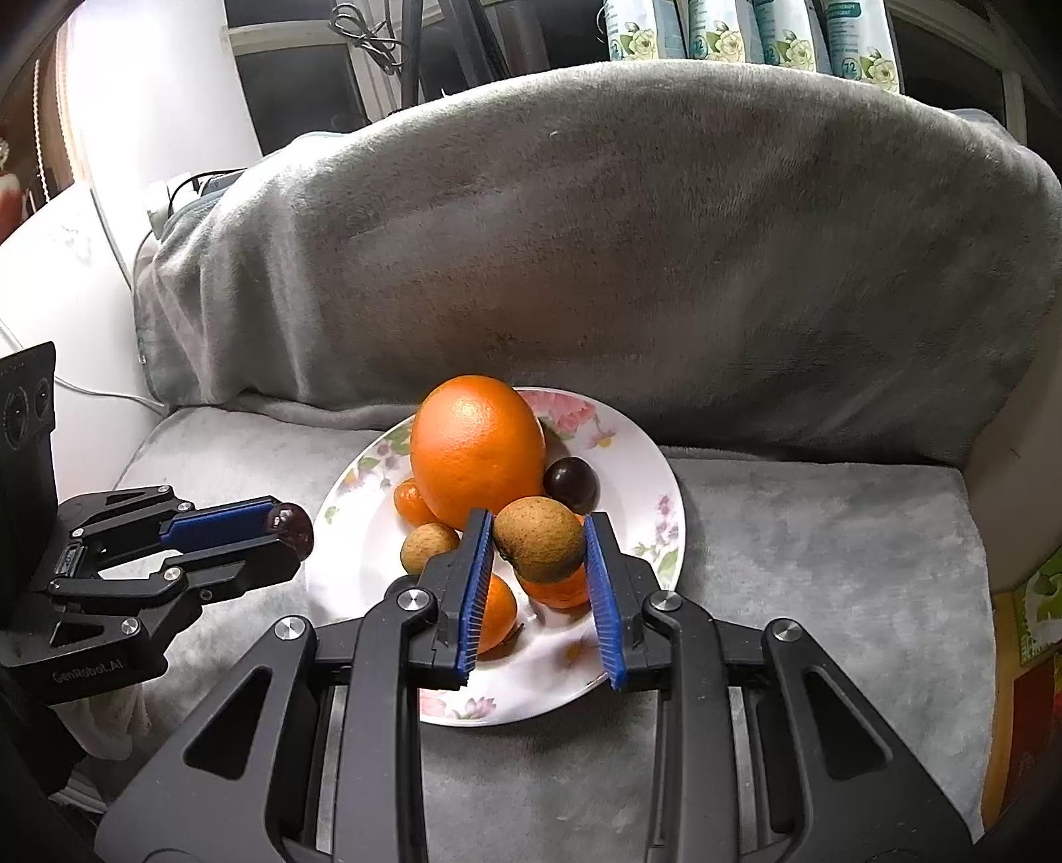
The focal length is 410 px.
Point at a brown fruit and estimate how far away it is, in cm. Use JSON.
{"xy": [536, 532], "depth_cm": 10.8}
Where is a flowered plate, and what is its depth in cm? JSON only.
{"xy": [551, 663], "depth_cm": 13.1}
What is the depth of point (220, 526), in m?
0.126
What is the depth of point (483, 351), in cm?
22.1
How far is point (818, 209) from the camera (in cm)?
11.3
